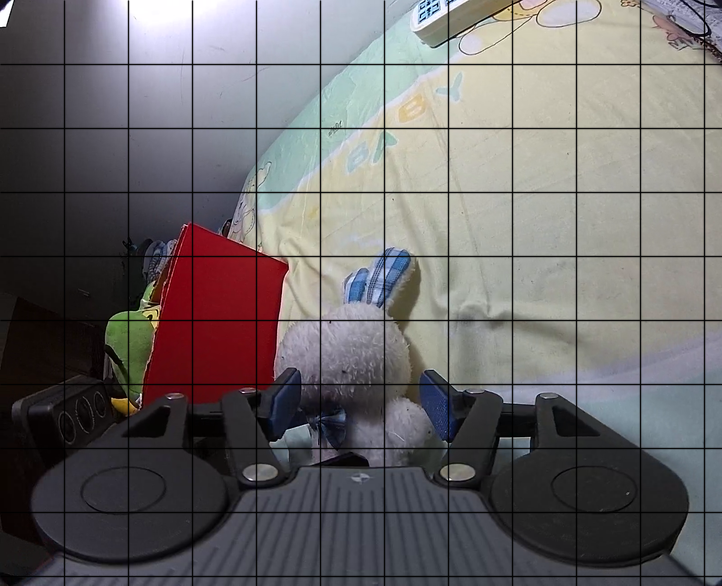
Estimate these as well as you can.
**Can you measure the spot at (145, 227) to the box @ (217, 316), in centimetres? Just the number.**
92.3

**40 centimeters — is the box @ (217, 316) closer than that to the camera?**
Yes.

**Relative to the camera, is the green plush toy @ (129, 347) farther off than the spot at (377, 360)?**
Yes.

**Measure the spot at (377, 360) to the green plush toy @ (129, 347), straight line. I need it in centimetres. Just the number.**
33.6

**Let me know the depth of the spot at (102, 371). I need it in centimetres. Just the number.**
114.6

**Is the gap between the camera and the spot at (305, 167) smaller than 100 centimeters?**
Yes.

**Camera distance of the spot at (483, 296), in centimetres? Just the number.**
17.6

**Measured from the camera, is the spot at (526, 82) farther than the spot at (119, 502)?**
Yes.

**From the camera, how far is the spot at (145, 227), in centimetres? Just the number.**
95.6

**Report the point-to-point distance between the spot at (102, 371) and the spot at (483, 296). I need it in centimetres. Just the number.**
160.3

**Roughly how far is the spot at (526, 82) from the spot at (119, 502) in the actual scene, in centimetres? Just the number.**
29.4

